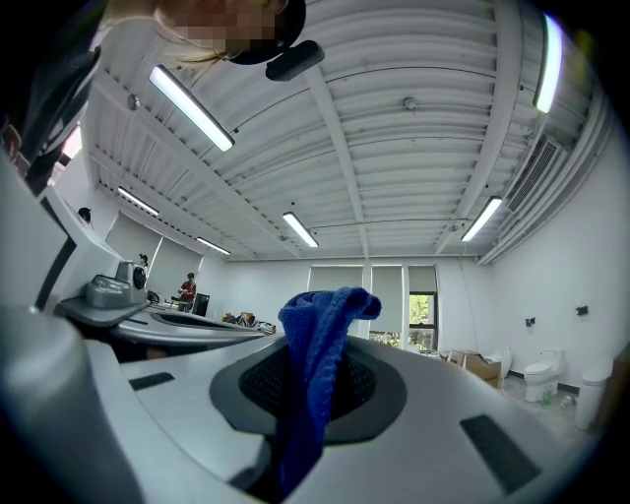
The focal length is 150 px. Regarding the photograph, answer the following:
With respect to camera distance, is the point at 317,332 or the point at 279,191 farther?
the point at 279,191

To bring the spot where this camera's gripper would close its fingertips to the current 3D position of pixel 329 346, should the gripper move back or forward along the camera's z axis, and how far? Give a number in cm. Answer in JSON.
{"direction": "back", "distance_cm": 3.9}

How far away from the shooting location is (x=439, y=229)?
2.49m

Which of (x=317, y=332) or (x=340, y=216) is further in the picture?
(x=340, y=216)

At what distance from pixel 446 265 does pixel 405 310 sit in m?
1.57

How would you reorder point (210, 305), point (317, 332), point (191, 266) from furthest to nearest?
point (210, 305)
point (191, 266)
point (317, 332)

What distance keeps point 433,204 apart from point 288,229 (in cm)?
290.7

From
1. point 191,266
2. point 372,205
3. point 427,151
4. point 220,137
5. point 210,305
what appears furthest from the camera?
point 210,305

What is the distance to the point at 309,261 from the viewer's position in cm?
442.3

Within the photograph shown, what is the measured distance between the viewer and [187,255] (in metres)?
4.33

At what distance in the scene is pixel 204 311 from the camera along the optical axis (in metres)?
4.42

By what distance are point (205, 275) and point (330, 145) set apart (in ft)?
19.31

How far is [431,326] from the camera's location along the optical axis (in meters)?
2.88

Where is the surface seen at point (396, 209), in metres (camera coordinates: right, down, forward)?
(1.456, -0.883, 2.290)

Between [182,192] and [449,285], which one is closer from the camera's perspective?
[182,192]

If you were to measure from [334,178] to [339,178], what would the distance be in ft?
0.23

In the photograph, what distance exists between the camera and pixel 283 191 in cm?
228.1

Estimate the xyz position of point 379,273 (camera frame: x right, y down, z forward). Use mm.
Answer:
(1805, 336, 3753)

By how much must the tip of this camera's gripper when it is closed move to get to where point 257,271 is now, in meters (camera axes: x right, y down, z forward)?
(-1.793, 0.302, 4.710)

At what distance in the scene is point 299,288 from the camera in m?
4.21

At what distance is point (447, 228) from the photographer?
2286 mm

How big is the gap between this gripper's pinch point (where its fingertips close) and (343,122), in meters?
1.88

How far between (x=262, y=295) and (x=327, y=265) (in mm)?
2214

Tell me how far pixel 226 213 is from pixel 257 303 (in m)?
2.81

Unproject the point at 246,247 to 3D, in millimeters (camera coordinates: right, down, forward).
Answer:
(-2178, -437, 4782)

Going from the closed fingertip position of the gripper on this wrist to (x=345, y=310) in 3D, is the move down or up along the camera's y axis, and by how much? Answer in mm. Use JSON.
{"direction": "up", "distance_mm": 26}

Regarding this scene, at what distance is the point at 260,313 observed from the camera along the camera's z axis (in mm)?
4288
